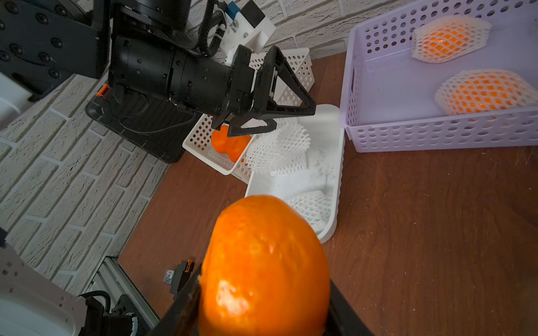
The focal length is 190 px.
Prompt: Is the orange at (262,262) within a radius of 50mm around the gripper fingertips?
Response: yes

